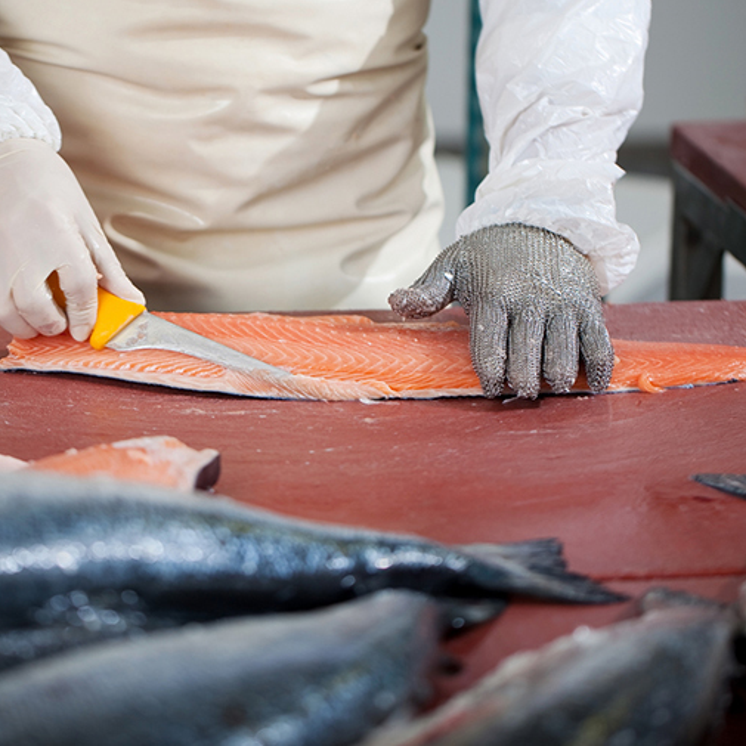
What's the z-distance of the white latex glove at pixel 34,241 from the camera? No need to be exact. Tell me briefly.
Around 96 cm.
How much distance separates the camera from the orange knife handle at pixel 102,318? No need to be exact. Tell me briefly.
100 cm or so.
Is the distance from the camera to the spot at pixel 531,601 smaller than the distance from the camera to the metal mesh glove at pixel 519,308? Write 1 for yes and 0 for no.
1
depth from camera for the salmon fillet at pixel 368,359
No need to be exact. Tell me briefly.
99 cm, roughly.
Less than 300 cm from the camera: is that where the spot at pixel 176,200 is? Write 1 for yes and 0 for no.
1
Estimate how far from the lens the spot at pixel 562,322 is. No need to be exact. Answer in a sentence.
It's 95 cm away.
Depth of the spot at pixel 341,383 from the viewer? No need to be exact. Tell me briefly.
About 96 cm from the camera.
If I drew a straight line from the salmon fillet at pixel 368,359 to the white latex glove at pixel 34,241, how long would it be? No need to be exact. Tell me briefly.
approx 25 cm
